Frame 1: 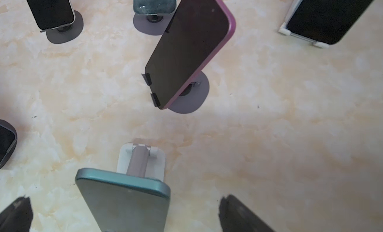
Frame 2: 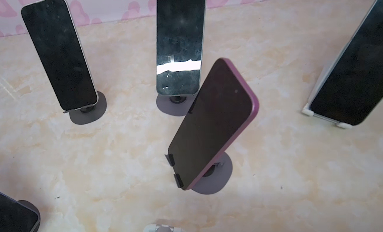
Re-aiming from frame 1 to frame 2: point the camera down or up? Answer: Up
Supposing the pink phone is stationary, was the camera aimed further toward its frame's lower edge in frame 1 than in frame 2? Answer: Yes
